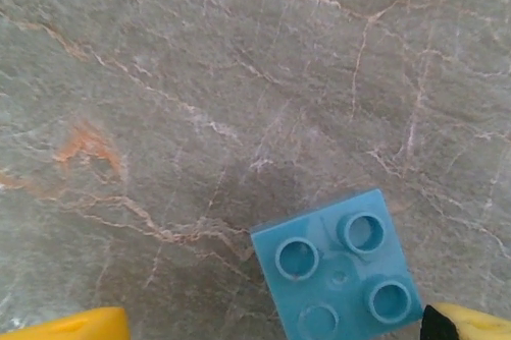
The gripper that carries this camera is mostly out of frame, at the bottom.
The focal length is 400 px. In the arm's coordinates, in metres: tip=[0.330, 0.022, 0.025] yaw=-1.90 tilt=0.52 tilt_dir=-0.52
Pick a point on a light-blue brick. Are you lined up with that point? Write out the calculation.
Light-blue brick: at (338, 275)
Spot straight below the gripper: (271, 327)
Error right in the picture ≈ 0.015 m
Error up in the picture ≈ 0.012 m
Picture right, in the arm's axes = (cos(yaw), sin(yaw)) = (cos(-1.90), sin(-1.90)) = (-0.323, -0.946)
Picture up, in the arm's axes = (-sin(yaw), cos(yaw)) = (0.946, -0.323)
Move = error right · picture right + error up · picture up = 0.015 · (-0.323, -0.946) + 0.012 · (0.946, -0.323) = (0.007, -0.018) m
Target = tip + move = (0.330, 0.022) + (0.007, -0.018) = (0.337, 0.004) m
Distance to move = √(0.007² + (-0.018)²) = 0.019 m
Lined up (within 0.02 m)? 0.019 < 0.02, so yes
